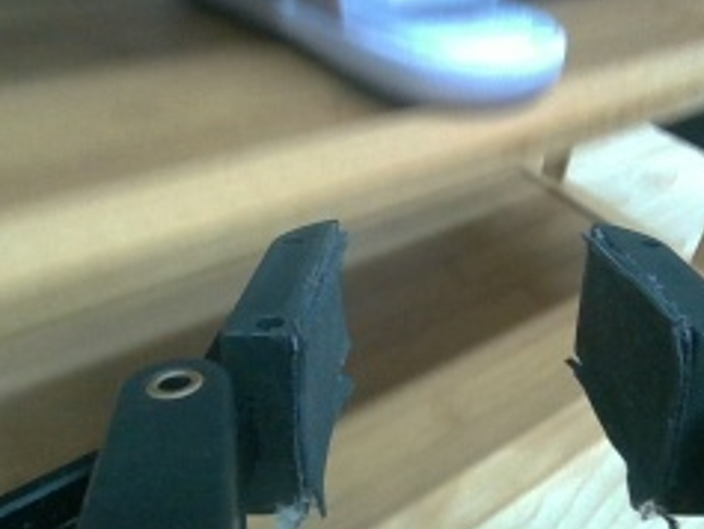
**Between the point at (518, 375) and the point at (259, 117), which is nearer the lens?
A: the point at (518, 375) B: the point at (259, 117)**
B

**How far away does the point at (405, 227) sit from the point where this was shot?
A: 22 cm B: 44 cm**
B

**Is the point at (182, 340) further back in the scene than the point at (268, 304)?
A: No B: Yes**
B

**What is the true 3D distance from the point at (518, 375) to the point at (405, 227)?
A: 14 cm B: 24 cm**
A

